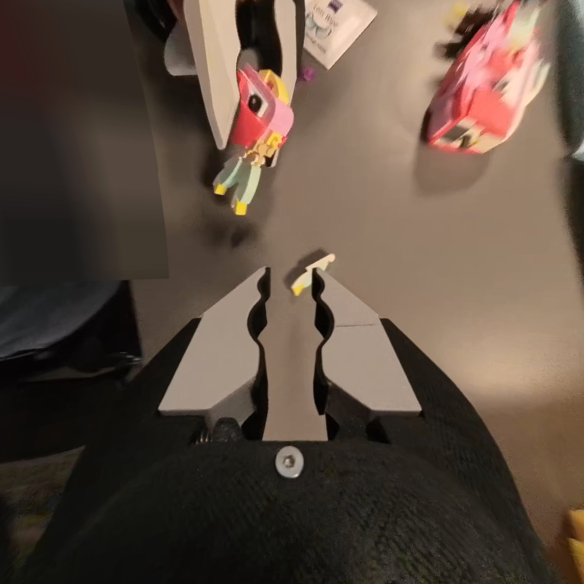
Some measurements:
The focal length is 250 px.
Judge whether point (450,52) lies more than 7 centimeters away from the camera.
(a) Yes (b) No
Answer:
a
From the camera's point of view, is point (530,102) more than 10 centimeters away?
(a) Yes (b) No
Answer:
a
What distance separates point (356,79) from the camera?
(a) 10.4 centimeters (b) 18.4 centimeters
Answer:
b
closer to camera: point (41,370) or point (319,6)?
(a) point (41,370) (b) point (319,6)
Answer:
b
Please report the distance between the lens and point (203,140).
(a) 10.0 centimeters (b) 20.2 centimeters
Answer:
b
